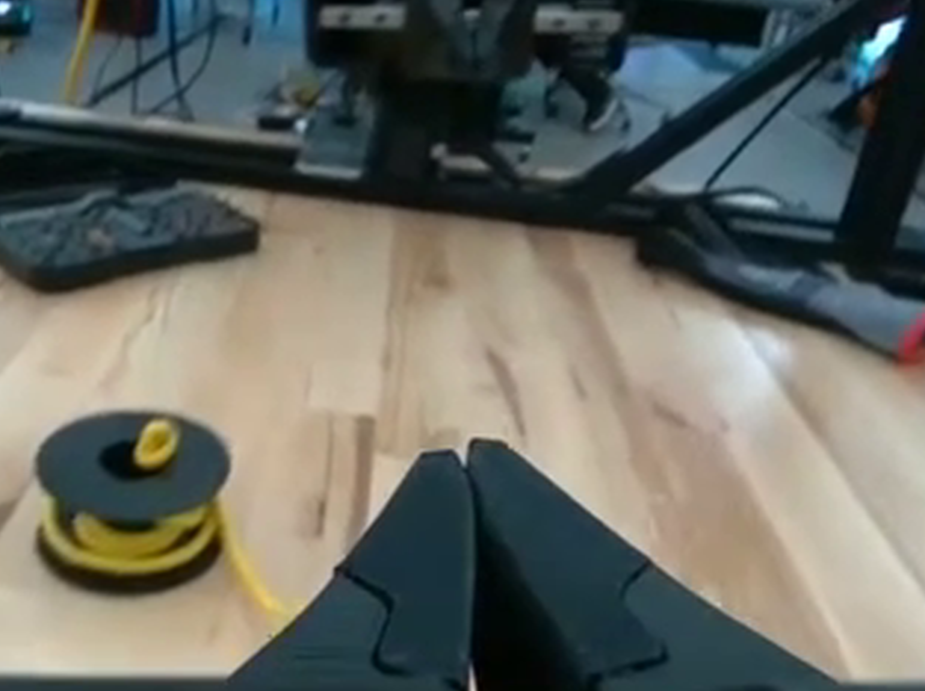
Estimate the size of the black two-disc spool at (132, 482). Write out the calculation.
Actual size ≈ 6.7 cm
Endpoints: (132, 411), (132, 592)
Apparent size = 592 - 411 = 181 px
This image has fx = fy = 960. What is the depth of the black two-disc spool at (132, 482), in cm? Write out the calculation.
Depth = focal length * actual size / apparent size = 960 * 6.7 / 181 = 35.5 cm
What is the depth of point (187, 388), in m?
0.46
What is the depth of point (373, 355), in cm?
51.3
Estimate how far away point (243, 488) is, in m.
0.39
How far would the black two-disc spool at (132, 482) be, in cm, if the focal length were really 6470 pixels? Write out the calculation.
Depth = focal length * actual size / apparent size = 6470 * 6.7 / 181 = 239.5 cm
